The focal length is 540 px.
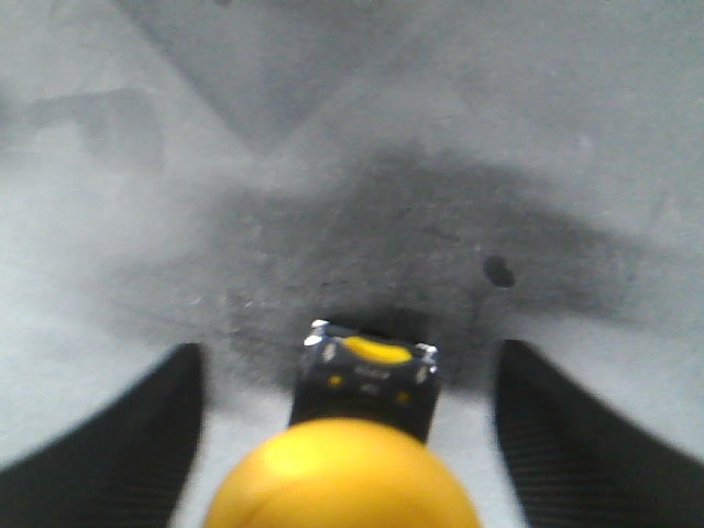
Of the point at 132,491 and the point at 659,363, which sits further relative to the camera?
the point at 659,363

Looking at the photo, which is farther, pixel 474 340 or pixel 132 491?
pixel 474 340

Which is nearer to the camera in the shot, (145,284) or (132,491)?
(132,491)

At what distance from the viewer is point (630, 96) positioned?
140mm

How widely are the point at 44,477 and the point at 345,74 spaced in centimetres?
11.1

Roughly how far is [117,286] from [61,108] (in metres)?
0.050

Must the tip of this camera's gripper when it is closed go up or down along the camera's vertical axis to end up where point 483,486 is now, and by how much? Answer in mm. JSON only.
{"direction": "down", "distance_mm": 34}

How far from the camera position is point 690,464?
0.072 m

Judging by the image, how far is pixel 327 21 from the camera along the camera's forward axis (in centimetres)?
14.2

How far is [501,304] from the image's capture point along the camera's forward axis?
0.144 metres

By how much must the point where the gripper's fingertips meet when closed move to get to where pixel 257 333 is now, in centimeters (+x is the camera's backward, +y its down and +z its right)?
(-2.6, -0.7, -2.5)

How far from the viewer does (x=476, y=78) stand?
5.57 inches

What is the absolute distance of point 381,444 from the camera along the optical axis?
89 millimetres

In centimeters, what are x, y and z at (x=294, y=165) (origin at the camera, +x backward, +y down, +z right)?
(-14.4, -2.2, -1.5)

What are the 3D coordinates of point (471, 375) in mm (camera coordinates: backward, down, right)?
(-145, 34, 32)

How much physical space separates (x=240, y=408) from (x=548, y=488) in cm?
7.9

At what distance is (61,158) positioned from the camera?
14.6 centimetres

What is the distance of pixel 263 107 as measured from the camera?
14.3 centimetres

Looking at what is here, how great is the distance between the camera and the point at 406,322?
0.145m

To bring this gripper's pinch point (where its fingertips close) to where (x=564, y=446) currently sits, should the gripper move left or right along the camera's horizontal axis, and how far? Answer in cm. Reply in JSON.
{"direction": "right", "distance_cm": 3.9}

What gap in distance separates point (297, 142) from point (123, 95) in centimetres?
4.8

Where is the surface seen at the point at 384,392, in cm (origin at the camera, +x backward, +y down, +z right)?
(-11.4, 3.0, 0.7)

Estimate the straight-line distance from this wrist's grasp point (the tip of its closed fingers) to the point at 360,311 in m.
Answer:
0.028

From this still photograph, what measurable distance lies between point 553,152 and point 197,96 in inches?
3.72

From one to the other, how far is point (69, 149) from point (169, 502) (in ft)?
0.313
